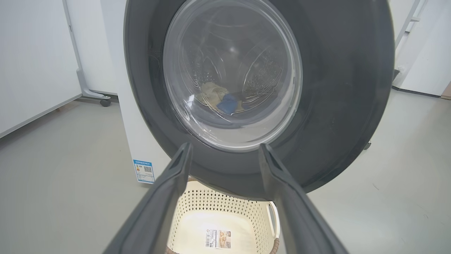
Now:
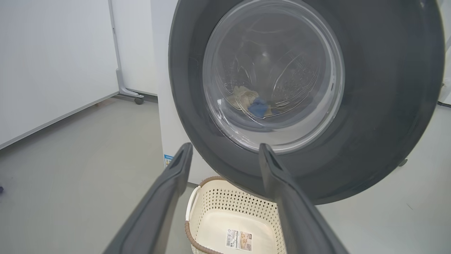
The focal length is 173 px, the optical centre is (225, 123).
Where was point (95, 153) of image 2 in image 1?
[57, 164]
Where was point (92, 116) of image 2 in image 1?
[52, 123]
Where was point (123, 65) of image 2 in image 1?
[84, 65]
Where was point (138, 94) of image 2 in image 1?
[103, 96]
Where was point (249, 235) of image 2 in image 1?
[228, 232]
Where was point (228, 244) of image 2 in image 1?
[207, 244]
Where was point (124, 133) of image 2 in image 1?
[90, 140]
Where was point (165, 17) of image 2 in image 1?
[118, 11]
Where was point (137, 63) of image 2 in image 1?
[100, 62]
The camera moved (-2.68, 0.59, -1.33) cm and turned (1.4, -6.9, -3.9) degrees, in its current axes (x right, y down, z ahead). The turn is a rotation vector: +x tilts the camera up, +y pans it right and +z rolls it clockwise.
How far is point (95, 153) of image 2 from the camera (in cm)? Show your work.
In image 1: (57, 164)
Lens distortion: too large to triangulate
Depth ~ 79.6 cm
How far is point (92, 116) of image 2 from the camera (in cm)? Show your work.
In image 1: (52, 123)
Lens distortion: too large to triangulate
Depth ~ 106.1 cm
